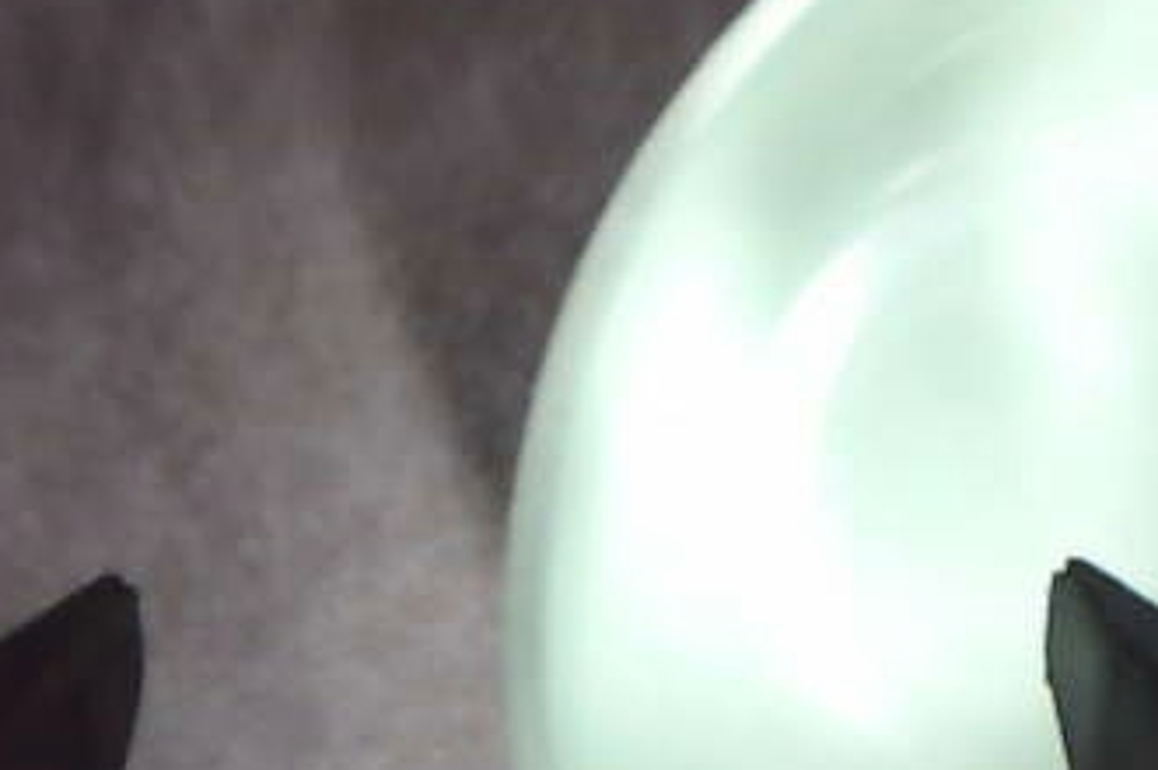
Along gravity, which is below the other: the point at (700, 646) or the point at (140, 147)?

point at (140, 147)

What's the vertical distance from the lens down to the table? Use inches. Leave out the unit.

6.7

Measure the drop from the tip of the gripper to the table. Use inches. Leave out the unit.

1.9

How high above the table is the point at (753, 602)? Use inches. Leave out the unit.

0.6

